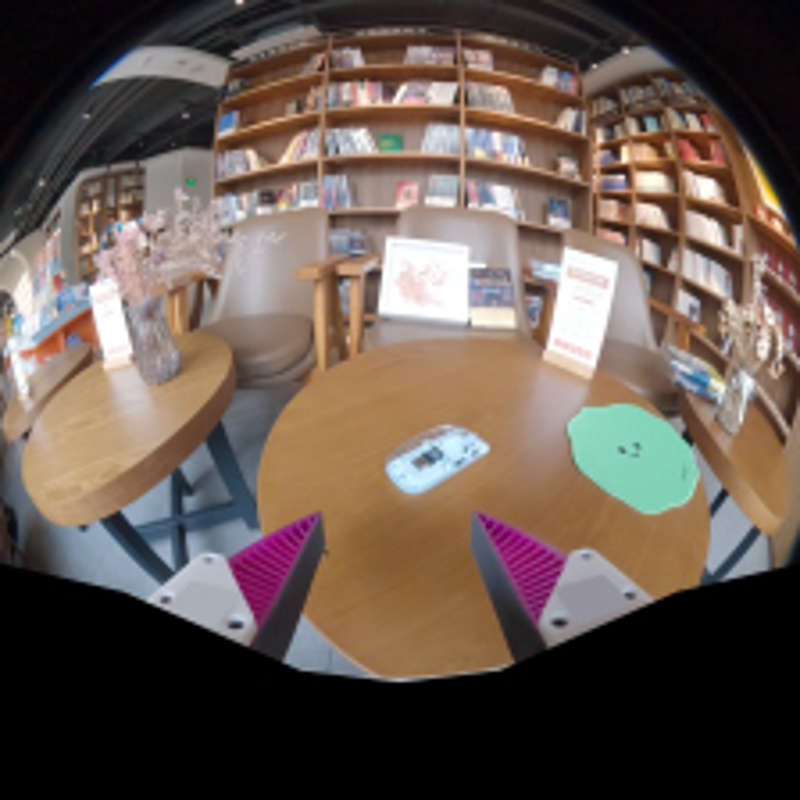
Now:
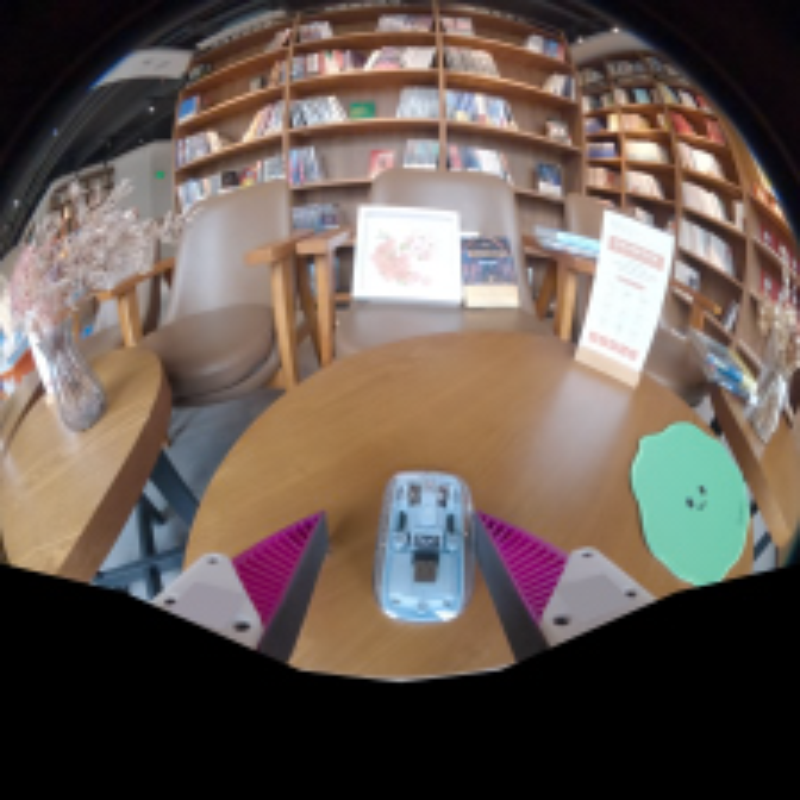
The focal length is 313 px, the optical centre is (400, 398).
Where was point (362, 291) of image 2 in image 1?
[386, 308]
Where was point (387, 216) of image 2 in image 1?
[409, 247]
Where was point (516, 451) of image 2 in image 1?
[483, 404]
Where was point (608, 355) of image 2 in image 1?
[569, 356]
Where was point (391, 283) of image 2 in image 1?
[410, 304]
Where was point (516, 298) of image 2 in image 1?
[513, 320]
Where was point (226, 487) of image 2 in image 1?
[296, 411]
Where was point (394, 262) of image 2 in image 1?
[413, 286]
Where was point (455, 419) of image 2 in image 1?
[446, 385]
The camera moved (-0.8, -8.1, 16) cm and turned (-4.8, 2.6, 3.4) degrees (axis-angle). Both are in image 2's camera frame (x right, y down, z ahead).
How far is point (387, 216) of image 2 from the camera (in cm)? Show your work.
Same point in image 1: (409, 247)
Lens distortion: too large to triangulate
Estimated depth ≈ 78.3 cm
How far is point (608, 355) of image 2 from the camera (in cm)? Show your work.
Same point in image 1: (569, 356)
Lens distortion: too large to triangulate
Estimated depth ≈ 36.6 cm
